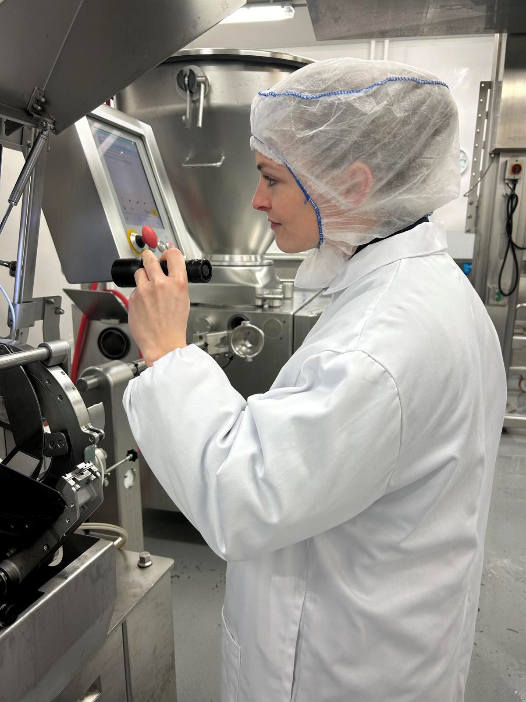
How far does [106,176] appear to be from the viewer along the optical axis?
1.10 meters

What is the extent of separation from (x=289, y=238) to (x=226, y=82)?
991mm

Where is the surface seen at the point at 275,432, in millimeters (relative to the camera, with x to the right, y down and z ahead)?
(14, 87, 506)

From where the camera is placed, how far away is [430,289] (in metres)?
0.58

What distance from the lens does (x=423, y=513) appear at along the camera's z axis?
0.58 metres

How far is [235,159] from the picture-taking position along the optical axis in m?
1.54

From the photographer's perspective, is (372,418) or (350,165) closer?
(372,418)

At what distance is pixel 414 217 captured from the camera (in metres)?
0.67

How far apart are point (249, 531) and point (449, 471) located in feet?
0.82

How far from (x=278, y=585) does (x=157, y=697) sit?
395 millimetres

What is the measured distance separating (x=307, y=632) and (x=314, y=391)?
0.35m

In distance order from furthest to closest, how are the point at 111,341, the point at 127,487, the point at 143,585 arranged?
1. the point at 111,341
2. the point at 127,487
3. the point at 143,585

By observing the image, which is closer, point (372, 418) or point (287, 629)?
point (372, 418)

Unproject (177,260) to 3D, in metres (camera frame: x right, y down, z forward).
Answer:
(-0.12, -0.13, 0.69)

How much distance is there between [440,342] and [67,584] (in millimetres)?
524

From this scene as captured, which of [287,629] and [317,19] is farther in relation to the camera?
[317,19]

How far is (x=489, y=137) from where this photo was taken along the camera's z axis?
2.67 m

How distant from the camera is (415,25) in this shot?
5.73 ft

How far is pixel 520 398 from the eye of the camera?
112 inches

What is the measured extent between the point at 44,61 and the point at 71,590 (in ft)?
2.40

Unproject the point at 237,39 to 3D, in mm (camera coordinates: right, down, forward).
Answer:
(-210, -2542, 3891)

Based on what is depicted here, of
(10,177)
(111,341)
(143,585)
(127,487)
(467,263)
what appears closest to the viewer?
(143,585)

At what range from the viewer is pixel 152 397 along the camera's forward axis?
0.58 m
